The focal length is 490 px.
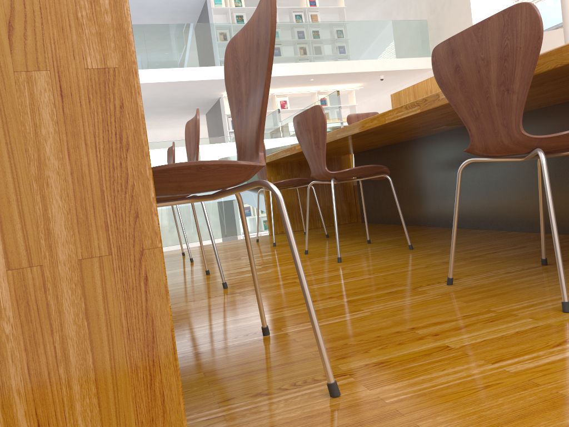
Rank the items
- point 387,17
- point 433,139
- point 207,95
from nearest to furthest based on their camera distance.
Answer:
1. point 433,139
2. point 207,95
3. point 387,17

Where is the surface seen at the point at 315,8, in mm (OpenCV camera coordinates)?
(639, -4244, 10213)

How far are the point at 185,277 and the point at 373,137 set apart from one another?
3.93 feet

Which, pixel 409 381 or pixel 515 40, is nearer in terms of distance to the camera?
pixel 409 381

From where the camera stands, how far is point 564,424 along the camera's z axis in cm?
63

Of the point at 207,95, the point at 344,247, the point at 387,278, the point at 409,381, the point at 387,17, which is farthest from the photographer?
the point at 387,17

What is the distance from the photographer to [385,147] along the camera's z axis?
3.44m

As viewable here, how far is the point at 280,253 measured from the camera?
8.77 feet

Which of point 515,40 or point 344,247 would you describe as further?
point 344,247

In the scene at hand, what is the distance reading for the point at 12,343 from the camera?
1.18 ft

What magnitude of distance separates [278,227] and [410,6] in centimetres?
840

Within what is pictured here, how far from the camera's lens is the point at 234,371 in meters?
0.98

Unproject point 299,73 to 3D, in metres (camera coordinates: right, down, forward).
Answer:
(0.26, -2.52, 8.83)

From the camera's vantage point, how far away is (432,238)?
8.24 feet

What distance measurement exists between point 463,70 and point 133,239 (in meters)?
1.15

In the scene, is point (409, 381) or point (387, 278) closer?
point (409, 381)

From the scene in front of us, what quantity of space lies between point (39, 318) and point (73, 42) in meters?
0.21

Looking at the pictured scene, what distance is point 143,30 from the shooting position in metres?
8.10

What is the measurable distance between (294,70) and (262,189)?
19.5 feet

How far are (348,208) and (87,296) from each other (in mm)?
3748

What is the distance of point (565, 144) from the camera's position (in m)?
1.17

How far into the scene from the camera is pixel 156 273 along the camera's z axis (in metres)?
0.39

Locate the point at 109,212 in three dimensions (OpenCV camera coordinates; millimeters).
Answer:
(-135, -1, 380)
